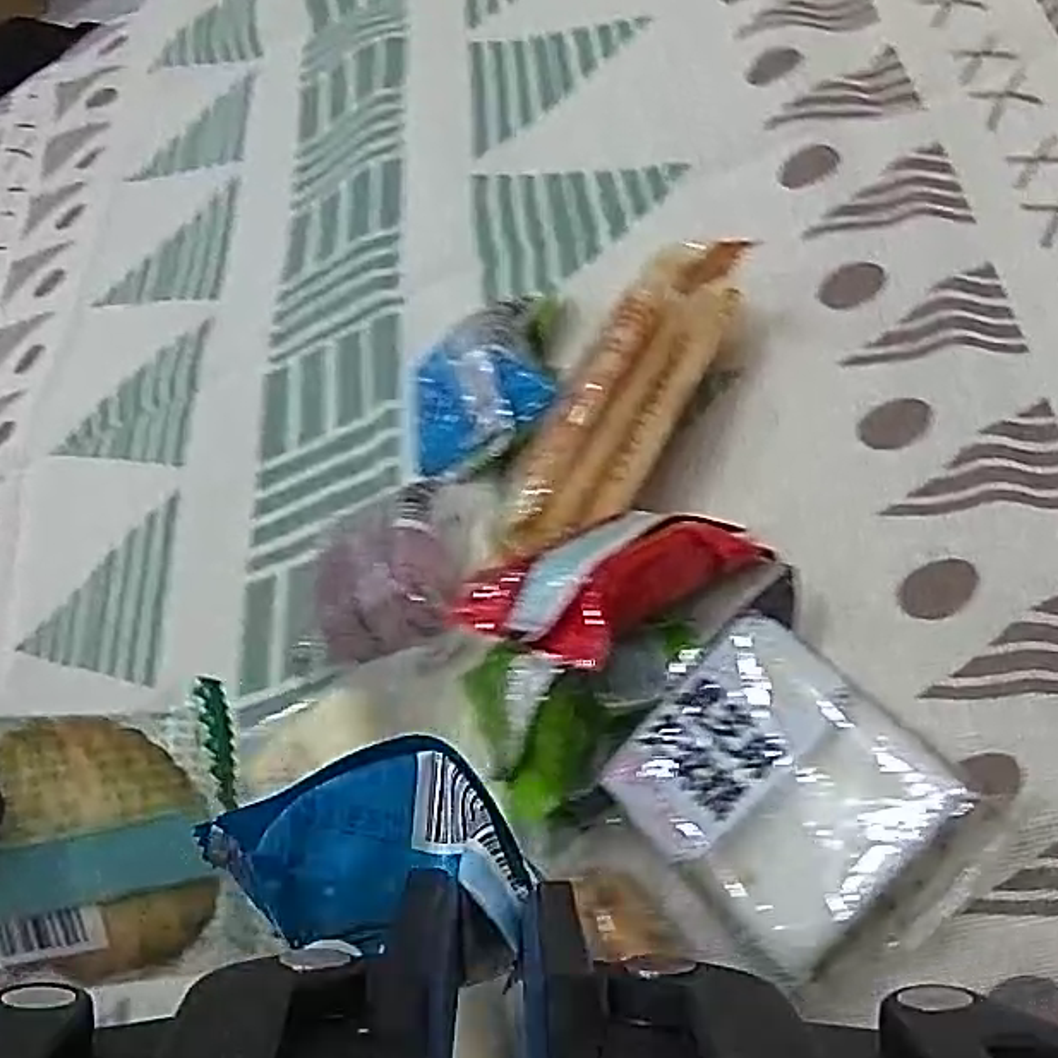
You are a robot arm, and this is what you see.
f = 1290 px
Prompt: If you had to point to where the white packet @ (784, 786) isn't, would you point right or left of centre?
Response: Left

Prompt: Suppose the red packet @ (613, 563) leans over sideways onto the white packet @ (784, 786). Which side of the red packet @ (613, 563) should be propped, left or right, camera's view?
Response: Right

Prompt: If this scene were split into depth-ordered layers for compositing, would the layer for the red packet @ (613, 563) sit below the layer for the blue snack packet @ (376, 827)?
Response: Yes

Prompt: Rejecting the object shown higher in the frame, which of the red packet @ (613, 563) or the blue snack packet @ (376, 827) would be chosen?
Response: The blue snack packet

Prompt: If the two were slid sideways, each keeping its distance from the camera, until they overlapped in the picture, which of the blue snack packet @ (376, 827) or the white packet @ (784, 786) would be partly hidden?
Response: The white packet

